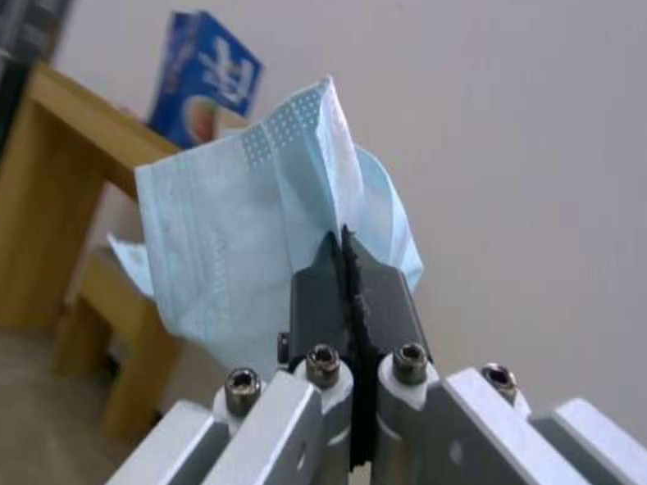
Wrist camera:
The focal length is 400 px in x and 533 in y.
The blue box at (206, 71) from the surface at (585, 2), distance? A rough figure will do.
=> 98 cm.
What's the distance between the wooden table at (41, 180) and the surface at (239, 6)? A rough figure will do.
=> 88 cm.
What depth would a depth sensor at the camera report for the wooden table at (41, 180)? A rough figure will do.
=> 142 cm.
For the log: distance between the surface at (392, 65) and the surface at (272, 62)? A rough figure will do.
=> 43 cm.
